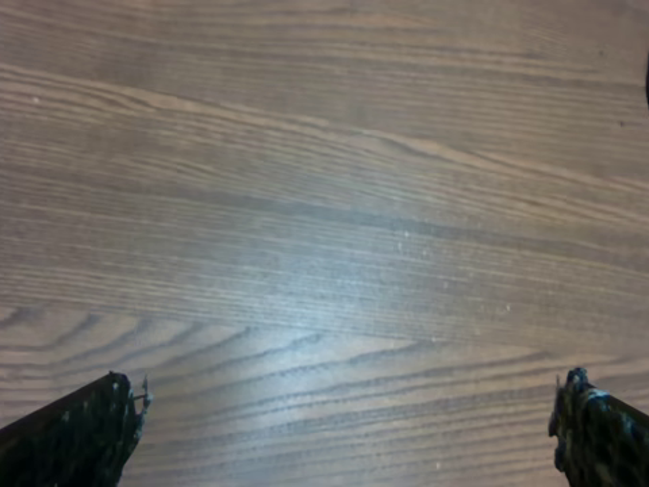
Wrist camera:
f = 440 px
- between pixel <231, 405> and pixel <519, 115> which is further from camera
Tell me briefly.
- Pixel <519, 115> is deeper.
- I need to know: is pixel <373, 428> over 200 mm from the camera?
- yes
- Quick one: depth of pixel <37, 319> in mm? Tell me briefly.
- Roughly 269 mm.
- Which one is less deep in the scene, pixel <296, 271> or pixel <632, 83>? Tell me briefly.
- Pixel <296, 271>, I think.
